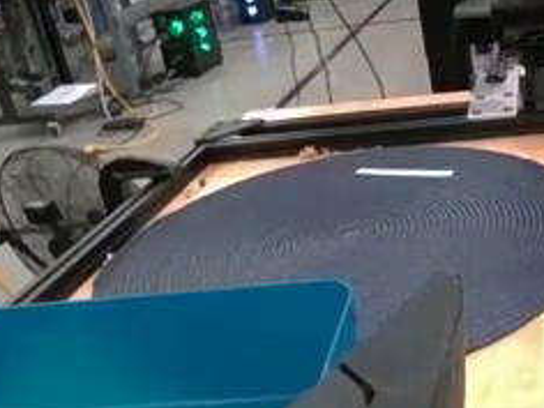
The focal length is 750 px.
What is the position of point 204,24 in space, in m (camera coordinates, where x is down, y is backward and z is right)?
(-1.075, -4.610, -0.382)

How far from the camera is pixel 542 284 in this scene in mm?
459

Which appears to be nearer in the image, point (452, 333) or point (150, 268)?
point (452, 333)

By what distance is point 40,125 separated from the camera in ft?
13.875

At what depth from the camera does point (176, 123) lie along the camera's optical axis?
380.5 cm

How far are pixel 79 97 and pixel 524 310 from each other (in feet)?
12.696

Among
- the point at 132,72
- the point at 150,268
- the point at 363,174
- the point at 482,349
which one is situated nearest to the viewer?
the point at 482,349

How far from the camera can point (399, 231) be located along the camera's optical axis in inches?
22.74

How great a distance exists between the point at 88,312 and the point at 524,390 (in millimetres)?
237

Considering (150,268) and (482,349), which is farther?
(150,268)

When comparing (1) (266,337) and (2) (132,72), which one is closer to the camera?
(1) (266,337)

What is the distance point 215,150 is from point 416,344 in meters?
0.760

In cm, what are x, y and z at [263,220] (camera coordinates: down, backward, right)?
(1.3, -65.7, -0.4)

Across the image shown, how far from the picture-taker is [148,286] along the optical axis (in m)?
0.592

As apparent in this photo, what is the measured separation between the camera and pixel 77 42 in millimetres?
4516

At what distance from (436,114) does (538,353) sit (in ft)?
1.396

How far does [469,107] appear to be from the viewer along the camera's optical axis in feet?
2.571

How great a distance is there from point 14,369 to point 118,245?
0.727 feet

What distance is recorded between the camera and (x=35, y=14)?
13.726ft

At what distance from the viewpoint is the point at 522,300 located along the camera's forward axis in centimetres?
44.9

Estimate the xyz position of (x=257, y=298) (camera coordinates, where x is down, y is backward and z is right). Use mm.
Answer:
(50, -410, -6)

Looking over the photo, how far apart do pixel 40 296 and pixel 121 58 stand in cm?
385.8

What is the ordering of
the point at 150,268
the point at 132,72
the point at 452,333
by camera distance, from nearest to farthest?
the point at 452,333
the point at 150,268
the point at 132,72
